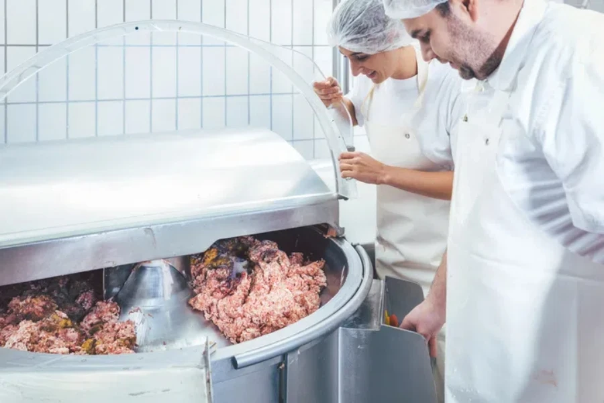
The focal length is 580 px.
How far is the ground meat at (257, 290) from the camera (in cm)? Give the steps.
Edge pixels: (190, 285), (326, 285)
Actual span ≈ 32.9 cm
Apparent span = 326 - 190 = 136 px
Depth = focal length × actual span / apparent span = 580 × 32.9 / 136 = 140.3 cm
